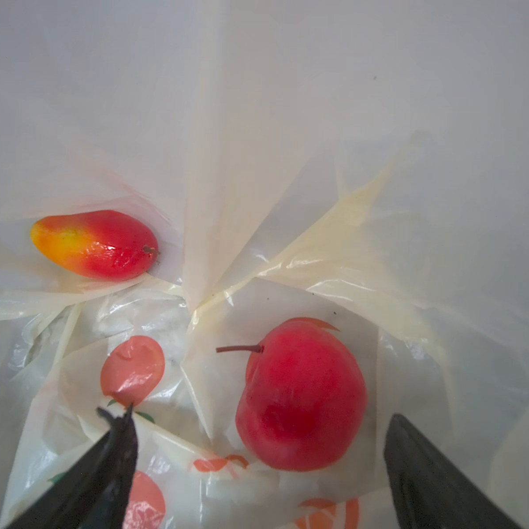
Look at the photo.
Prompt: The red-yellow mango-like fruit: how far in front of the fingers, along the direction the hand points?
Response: Close to 10.5 cm.

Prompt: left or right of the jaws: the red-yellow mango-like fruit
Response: For the red-yellow mango-like fruit, it's left.

